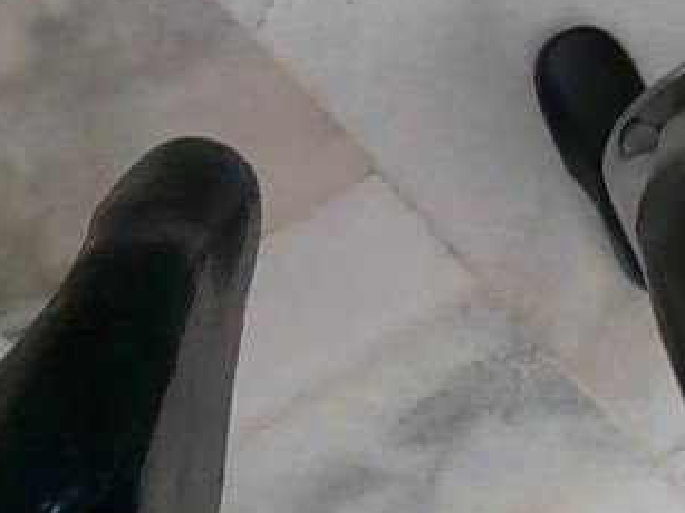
Could you estimate how far the spot at column 21, row 45 is from the camera?
Options: 25.0 inches | 17.4 inches
25.0 inches
what depth is the spot at column 677, row 239 at
Options: 2.5 inches | 3.6 inches | 7.7 inches | 5.3 inches
3.6 inches
depth of the spot at column 210, row 83
Options: 11.9 inches | 5.8 inches | 24.5 inches
24.5 inches
What distance is there between the spot at column 454, row 159 and the spot at column 333, row 438?
Options: 1.6 inches | 5.1 inches | 8.9 inches | 2.9 inches
8.9 inches
Can you tell me whether the spot at column 333, row 438 or the spot at column 657, row 304 is closer to the camera?
Options: the spot at column 333, row 438 | the spot at column 657, row 304
the spot at column 657, row 304
Depth reading at the spot at column 454, row 159?
Options: 49.1 inches | 17.0 inches | 24.2 inches | 34.5 inches
24.2 inches
Is the spot at column 587, row 375 more than 40 inches from where the picture was taken?
Options: No | Yes
No
Let me check the distance from the spot at column 677, row 239 to the spot at column 21, row 45.
Options: 16.9 inches | 24.5 inches
24.5 inches
